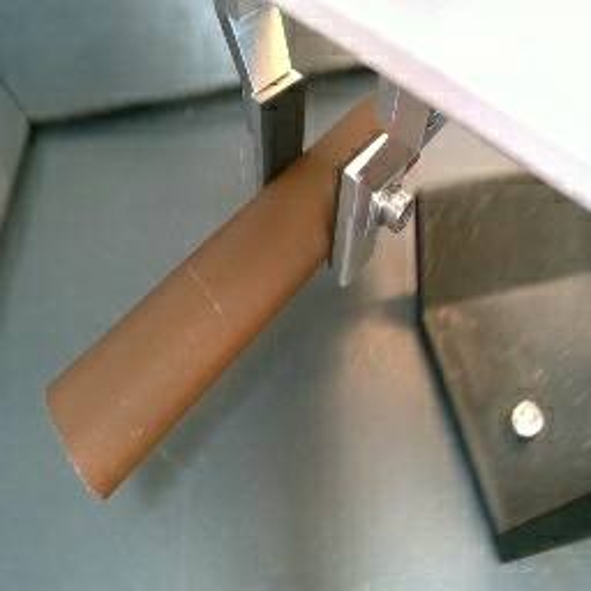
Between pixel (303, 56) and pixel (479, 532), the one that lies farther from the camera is pixel (303, 56).
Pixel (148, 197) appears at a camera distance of 20.9 centimeters.
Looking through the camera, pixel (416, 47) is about 6.4 centimeters away.
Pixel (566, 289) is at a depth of 16.7 centimeters.
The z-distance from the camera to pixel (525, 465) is 13.3 centimeters.
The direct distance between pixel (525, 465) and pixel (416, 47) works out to 12.5 centimeters.
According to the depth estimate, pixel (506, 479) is 13.2 centimeters from the camera.
